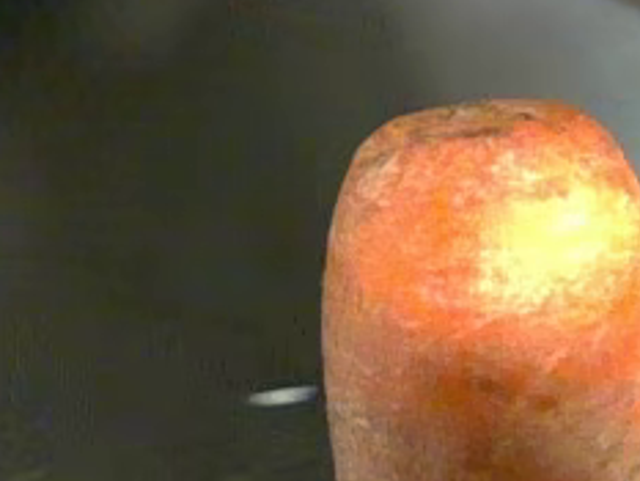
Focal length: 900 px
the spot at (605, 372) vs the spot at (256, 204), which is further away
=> The spot at (256, 204) is more distant.
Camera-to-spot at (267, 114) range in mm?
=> Around 128 millimeters.
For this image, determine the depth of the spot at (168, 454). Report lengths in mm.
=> Somewhere near 140 millimeters.
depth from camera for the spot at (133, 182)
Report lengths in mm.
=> About 136 millimeters.
